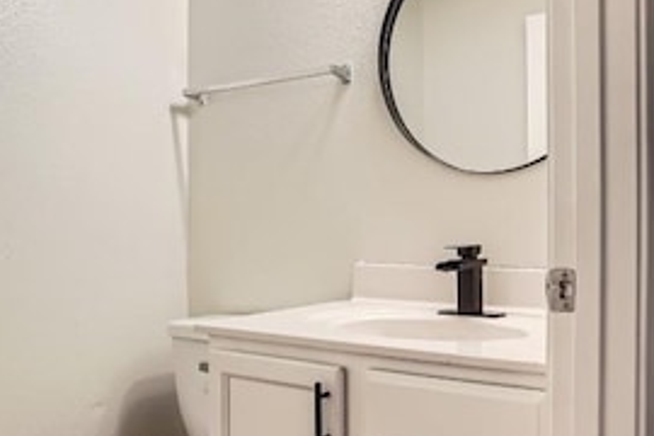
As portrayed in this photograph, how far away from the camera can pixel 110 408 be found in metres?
2.08

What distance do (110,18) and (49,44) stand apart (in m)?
0.21

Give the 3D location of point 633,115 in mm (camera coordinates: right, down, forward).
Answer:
(380, -128, 708)

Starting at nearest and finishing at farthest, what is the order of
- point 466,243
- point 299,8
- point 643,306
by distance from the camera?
point 643,306, point 466,243, point 299,8

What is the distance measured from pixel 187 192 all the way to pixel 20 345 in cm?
67

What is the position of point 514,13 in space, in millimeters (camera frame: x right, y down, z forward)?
(488, -521, 1530)

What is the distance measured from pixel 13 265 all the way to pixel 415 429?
1.32 metres

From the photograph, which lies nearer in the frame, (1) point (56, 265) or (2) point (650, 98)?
(2) point (650, 98)

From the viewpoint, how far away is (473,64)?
1617mm

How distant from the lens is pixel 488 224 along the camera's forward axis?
153 centimetres

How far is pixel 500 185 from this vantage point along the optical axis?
59.6 inches

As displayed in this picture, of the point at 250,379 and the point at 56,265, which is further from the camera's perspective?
the point at 56,265

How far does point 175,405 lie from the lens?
2229mm

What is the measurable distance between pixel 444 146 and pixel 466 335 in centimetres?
55

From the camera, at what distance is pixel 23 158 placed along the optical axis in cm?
193

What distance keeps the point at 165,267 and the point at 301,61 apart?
831 millimetres

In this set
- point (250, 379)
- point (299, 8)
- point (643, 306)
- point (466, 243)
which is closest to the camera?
point (643, 306)

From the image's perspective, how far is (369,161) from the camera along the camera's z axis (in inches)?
70.3

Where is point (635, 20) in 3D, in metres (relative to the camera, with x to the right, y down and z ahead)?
(0.38, -0.24, 0.71)

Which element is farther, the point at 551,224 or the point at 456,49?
the point at 456,49

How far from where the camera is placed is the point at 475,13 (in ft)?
5.27

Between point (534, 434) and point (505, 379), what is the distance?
0.31 feet

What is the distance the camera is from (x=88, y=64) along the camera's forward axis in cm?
205
